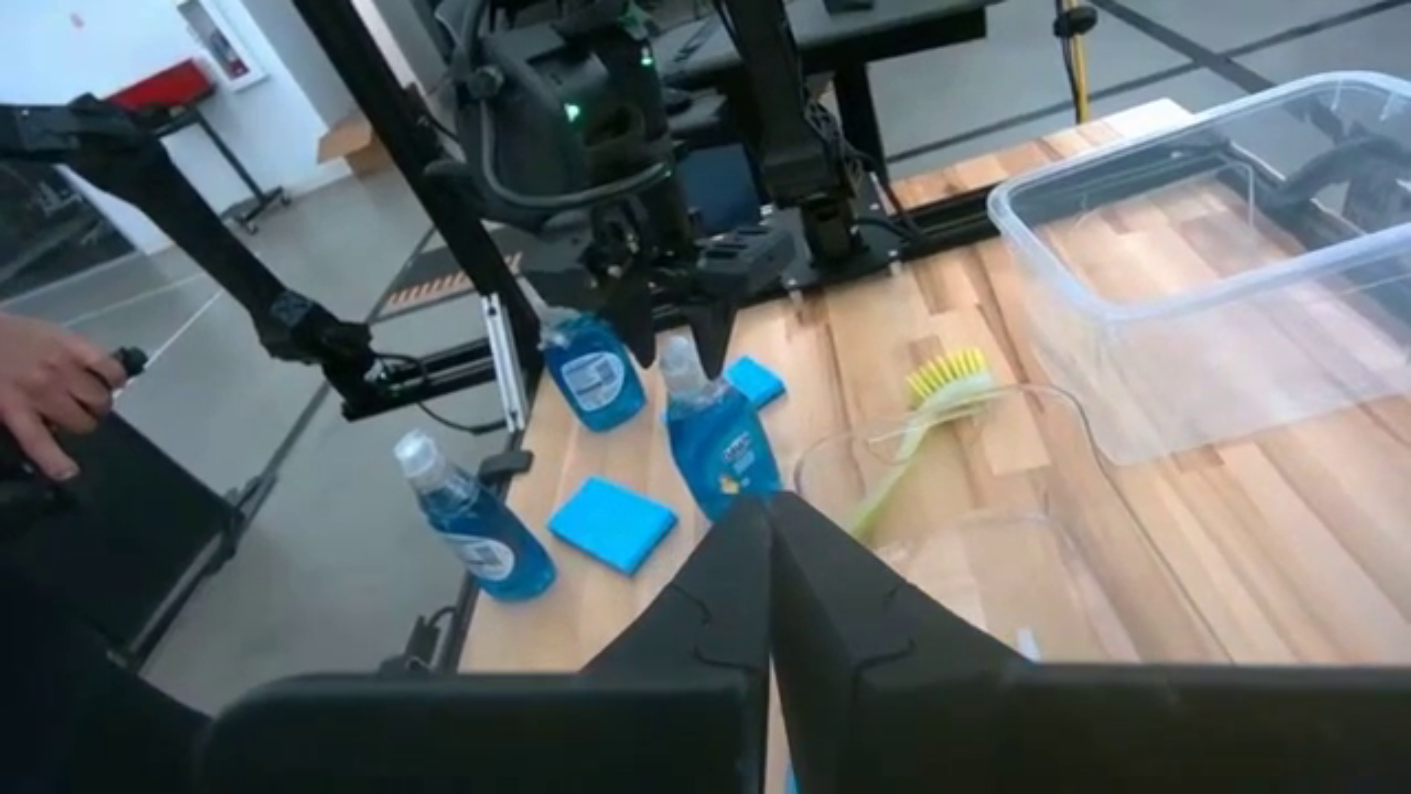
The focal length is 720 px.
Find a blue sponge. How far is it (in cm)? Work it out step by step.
Pixel: (609, 519)
Edge pixels: (593, 556), (628, 492)
Size in pixels = sqrt((628 - 593)^2 + (556 - 492)^2) = 73 px
Real size ≈ 6.2 cm
Depth = focal length * real size / size in pixels = 720 * 6.2 / 73 = 61.2 cm
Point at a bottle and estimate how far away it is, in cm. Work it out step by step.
Pixel: (501, 552)
Edge pixels: (444, 540), (492, 497)
Size in pixels = sqrt((492 - 444)^2 + (540 - 497)^2) = 64 px
Real size ≈ 4.7 cm
Depth = focal length * real size / size in pixels = 720 * 4.7 / 64 = 52.9 cm
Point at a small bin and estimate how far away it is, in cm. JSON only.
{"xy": [1207, 239], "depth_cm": 61.5}
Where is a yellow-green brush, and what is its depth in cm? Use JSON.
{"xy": [953, 376], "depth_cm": 56.5}
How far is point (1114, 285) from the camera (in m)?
0.614
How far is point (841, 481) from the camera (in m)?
0.560
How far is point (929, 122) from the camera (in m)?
2.871
